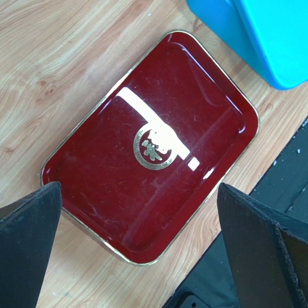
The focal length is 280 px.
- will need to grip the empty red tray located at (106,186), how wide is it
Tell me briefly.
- The empty red tray located at (106,186): about 169 mm.
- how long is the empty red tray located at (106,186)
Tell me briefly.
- Around 241 mm long.
